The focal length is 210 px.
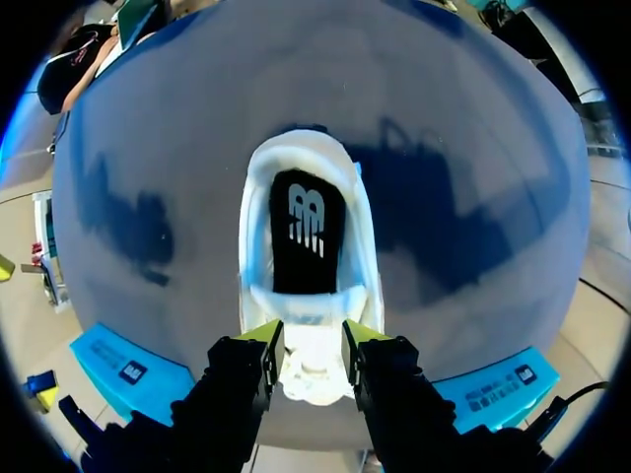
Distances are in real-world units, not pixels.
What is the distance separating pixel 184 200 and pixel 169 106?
5.47 inches

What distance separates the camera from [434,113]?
171 mm

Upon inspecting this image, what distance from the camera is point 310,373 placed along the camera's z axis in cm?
15.6

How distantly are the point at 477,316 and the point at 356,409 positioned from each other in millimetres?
257

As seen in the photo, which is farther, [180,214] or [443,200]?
[180,214]

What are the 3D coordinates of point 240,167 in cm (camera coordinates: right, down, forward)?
(-7.7, -7.8, 20.0)

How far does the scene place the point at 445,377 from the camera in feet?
0.830

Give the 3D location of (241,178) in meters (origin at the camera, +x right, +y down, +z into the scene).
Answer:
(-0.076, -0.065, 0.202)

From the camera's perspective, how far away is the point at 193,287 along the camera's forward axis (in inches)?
9.30

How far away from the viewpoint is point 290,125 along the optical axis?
0.187 metres

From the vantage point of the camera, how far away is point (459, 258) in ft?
0.676

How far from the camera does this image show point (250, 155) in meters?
0.196

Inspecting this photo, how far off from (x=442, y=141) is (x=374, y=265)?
6.77 inches

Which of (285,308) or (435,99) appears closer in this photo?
(285,308)

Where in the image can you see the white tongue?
(314, 370)

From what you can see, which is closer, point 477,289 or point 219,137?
point 219,137

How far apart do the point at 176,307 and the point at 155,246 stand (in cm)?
9.4

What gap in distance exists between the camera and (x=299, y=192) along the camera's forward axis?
6.18 inches
